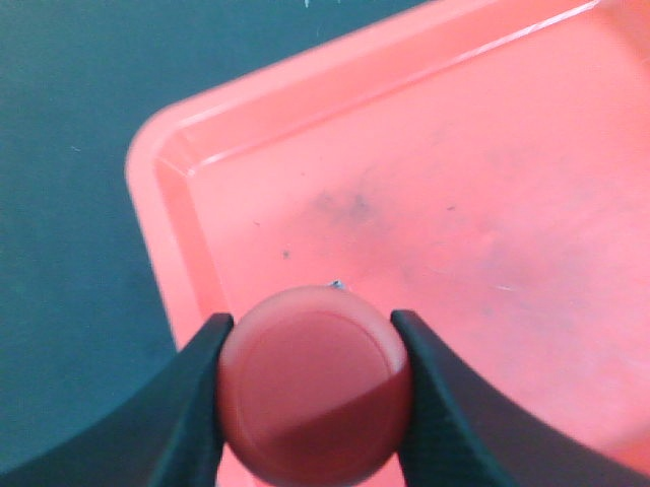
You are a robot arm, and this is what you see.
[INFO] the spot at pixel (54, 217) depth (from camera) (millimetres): 303
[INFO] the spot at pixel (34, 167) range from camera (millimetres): 317
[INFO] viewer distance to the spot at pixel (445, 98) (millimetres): 302
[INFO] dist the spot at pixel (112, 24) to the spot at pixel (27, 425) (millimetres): 260
